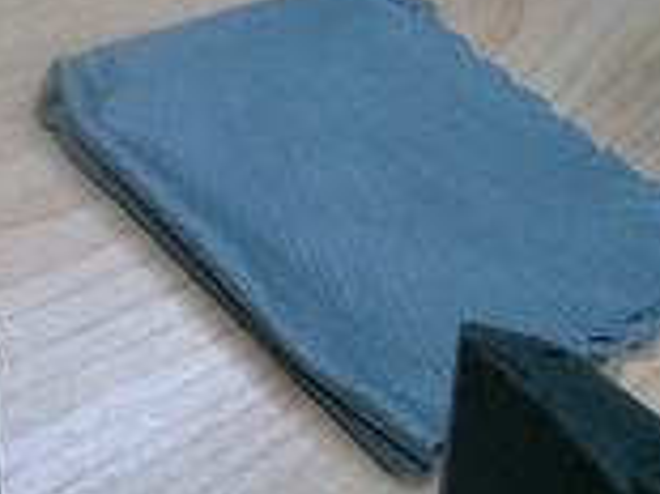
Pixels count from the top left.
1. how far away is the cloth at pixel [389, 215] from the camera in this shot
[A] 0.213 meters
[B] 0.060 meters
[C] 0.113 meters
[A] 0.213 meters
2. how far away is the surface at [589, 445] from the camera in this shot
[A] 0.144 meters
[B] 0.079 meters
[B] 0.079 meters
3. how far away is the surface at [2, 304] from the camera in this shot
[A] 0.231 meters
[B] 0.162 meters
[B] 0.162 meters
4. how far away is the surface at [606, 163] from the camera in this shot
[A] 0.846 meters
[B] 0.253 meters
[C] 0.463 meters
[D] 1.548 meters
[B] 0.253 meters
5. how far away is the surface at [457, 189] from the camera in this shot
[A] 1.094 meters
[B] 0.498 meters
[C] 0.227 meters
[C] 0.227 meters
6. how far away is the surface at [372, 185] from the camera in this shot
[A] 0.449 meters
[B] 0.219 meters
[B] 0.219 meters
